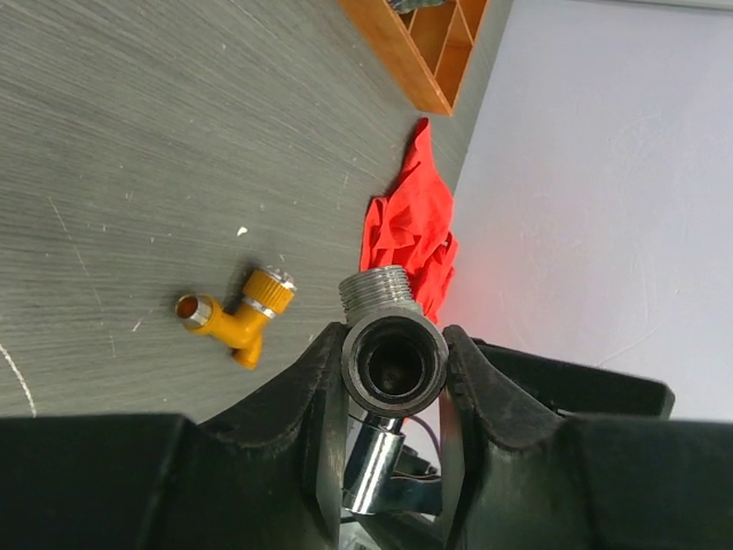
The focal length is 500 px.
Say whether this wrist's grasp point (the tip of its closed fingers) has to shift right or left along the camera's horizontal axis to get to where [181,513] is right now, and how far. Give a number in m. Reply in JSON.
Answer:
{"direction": "left", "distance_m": 0.022}

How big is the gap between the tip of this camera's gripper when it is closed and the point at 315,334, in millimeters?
402

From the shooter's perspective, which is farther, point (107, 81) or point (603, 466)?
point (107, 81)

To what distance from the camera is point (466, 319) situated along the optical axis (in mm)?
844

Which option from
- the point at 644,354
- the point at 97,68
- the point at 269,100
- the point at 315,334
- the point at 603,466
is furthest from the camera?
the point at 644,354

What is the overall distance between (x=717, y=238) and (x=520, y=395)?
0.79 metres

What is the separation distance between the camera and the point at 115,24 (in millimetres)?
257

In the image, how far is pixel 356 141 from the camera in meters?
0.51

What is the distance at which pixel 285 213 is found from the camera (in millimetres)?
432

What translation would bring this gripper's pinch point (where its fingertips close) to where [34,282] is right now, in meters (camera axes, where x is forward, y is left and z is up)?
(0.110, 0.175, 0.015)

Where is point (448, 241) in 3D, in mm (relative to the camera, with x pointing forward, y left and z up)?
(766, -129, 53)

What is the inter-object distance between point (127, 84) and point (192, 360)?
20.0 centimetres

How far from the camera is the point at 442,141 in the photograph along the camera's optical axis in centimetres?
73.0

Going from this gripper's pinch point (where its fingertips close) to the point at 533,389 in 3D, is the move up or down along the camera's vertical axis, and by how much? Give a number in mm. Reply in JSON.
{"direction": "down", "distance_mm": 29}

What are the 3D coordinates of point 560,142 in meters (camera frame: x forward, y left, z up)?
(0.798, -0.321, 0.219)

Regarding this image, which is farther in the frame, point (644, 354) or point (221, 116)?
point (644, 354)

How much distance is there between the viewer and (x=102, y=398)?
31.7cm

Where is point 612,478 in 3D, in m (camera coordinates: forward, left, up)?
(0.031, -0.016, -0.013)

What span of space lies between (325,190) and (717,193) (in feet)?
2.00

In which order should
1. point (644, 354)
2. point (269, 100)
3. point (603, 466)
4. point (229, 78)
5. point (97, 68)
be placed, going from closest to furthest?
1. point (603, 466)
2. point (97, 68)
3. point (229, 78)
4. point (269, 100)
5. point (644, 354)

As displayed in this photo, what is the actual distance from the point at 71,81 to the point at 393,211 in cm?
39.8

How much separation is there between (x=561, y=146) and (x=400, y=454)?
0.75 m

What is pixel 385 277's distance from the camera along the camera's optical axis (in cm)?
13.7

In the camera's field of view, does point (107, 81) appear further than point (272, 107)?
No

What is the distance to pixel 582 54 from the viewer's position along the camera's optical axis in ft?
2.60

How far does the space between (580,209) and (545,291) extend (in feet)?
0.47

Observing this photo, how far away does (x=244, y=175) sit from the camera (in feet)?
1.22
